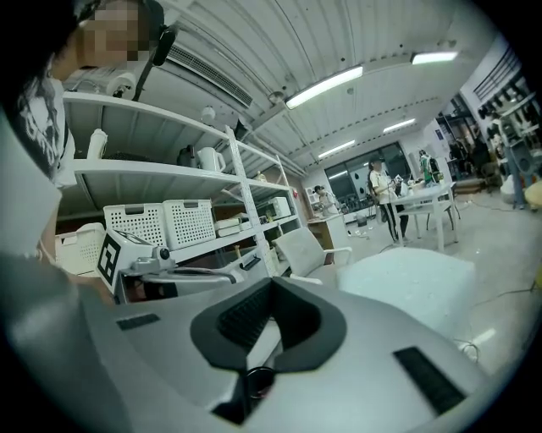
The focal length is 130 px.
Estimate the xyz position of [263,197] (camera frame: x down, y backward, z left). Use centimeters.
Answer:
(-26.4, -196.4, 11.1)

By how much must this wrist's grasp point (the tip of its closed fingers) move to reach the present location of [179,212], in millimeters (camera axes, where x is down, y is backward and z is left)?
(-61, -397, 408)

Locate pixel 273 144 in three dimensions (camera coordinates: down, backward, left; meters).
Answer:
(-1.823, -3.053, -0.056)

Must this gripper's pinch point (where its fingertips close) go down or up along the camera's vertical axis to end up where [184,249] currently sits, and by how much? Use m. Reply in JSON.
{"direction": "down", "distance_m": 0.098}

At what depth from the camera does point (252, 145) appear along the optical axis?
2.237 m

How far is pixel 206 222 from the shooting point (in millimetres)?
616

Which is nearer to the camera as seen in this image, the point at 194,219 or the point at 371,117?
the point at 194,219

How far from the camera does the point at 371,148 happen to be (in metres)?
3.935

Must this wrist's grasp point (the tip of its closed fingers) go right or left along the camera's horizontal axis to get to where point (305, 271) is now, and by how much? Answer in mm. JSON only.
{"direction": "right", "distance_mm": 319}

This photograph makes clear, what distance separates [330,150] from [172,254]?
14.165 feet

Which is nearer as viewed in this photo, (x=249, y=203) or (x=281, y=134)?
(x=249, y=203)

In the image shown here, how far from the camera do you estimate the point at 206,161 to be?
0.838 metres

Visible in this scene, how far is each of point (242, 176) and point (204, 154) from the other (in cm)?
34.4

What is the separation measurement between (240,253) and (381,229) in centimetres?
348.1

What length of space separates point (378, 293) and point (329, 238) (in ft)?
7.644

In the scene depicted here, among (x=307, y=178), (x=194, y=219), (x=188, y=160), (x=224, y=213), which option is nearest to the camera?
(x=194, y=219)

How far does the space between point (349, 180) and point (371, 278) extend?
5199 mm

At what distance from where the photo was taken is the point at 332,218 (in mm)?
2588

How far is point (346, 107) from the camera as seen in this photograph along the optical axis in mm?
2103

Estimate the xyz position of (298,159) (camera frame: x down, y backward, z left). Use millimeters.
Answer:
(-1939, -4222, -970)

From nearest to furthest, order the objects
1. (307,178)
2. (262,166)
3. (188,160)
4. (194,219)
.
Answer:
(194,219), (188,160), (262,166), (307,178)

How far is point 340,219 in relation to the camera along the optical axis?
263.8 cm

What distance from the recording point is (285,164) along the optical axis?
360.0cm

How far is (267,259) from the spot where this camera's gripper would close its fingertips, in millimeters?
883

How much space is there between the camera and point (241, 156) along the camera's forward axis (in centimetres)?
140.2

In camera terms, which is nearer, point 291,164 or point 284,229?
point 284,229

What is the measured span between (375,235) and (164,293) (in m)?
3.460
